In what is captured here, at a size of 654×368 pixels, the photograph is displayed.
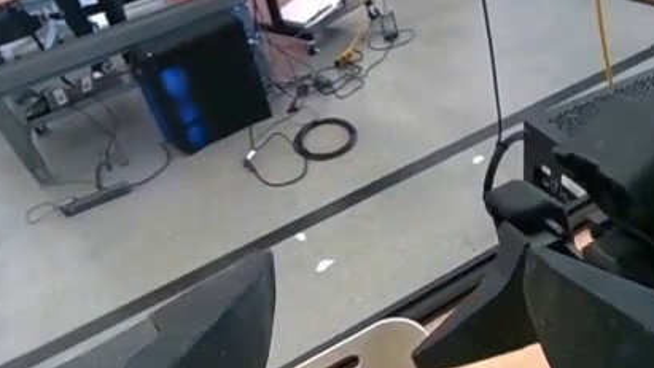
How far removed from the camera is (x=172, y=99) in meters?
2.180

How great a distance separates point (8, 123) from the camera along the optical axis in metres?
2.263

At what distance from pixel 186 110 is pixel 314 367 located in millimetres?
2056

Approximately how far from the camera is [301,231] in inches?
69.79

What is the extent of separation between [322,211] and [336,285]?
1.167 ft

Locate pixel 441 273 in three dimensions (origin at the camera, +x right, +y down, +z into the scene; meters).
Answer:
(0.336, 0.261, 1.493)

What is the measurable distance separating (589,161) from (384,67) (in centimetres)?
247.1

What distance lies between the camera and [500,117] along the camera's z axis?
2.022 meters

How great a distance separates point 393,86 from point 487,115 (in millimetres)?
510

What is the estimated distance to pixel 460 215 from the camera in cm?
165.8

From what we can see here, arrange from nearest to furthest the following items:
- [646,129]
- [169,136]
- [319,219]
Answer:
[646,129]
[319,219]
[169,136]

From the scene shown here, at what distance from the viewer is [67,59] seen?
87.59 inches

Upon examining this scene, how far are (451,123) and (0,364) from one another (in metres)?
1.773

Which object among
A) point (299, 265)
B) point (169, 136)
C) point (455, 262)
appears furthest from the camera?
point (169, 136)

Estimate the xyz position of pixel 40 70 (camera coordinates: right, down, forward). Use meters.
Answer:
(-1.202, -0.474, 2.211)

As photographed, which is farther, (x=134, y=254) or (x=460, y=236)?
(x=134, y=254)

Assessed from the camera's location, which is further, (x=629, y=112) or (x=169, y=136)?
(x=169, y=136)

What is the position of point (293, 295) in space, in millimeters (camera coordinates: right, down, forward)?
(-99, 337, 1560)

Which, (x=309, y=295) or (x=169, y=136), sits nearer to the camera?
(x=309, y=295)

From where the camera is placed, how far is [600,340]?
76 mm

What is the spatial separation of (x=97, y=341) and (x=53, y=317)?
24.0 cm

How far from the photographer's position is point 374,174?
1934mm

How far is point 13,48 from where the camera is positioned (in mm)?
2436
